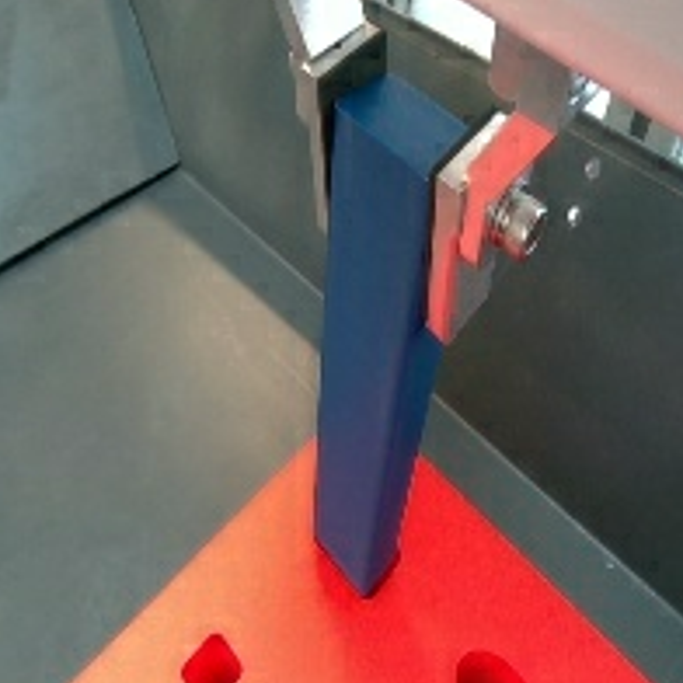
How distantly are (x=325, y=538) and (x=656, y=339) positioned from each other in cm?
17.2

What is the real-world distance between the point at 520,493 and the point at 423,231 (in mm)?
222

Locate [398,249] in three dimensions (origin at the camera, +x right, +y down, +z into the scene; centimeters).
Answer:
(1.4, -1.7, 13.1)

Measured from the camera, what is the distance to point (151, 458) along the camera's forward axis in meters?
0.32

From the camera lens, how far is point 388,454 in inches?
6.71

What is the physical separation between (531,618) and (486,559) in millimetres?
26

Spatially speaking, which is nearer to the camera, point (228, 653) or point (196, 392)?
point (228, 653)

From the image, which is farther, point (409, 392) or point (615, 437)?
point (615, 437)

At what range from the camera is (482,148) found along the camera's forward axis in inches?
4.60

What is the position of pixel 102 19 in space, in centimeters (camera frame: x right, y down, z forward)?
(-19.5, -19.8, 45.8)

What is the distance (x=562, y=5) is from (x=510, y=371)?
252 mm

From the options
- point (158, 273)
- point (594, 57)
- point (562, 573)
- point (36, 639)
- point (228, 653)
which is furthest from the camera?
point (158, 273)

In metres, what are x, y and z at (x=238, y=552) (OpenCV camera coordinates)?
(-0.044, 0.068, 0.234)

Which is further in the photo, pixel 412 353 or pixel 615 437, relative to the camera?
pixel 615 437

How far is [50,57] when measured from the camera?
0.43 metres

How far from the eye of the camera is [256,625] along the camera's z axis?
0.22 meters

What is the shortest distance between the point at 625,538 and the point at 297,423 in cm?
19.2

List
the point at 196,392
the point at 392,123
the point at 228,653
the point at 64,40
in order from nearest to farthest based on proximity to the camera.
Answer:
the point at 392,123, the point at 228,653, the point at 196,392, the point at 64,40

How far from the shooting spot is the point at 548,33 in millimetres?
74

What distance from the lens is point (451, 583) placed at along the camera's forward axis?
227 mm

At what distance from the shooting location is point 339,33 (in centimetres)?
13.0

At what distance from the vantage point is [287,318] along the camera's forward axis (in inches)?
15.11

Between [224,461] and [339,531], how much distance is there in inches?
4.88
